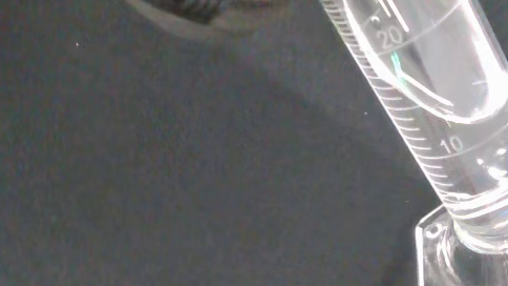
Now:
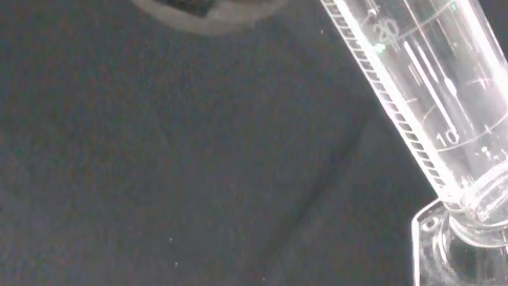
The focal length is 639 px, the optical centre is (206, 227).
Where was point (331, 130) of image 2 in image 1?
[391, 216]
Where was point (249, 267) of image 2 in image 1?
out of view
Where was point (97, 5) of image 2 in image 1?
[130, 113]
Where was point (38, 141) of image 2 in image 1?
[79, 249]
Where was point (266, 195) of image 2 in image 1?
out of view
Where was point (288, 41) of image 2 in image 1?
[328, 128]
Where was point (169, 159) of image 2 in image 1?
[216, 258]
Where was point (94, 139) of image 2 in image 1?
[136, 243]
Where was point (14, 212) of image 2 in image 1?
out of view
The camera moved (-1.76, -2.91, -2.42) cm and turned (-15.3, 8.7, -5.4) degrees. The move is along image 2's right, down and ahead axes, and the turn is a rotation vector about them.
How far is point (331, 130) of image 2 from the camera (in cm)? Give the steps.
In image 1: (391, 216)
Lens distortion: small
Corrected for the turn = (391, 216) rotated by (15.3, -8.7, 5.4) degrees = (302, 57)
Parallax in y = 57 - 130 = -73 px
Pixels from centre = 57 - 227 = -170 px
Depth = (focal length × move down - pixels from centre × move ahead) / parallax = (639 × (-2.91) - (-170) × (-2.42)) / (-73) = (-1859.49 - 411.4) / (-73) = -2270.89 / (-73) = 31.1 cm
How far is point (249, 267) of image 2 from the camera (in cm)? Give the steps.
In image 1: out of view, so can't triangulate
Depth ≈ 31.3 cm
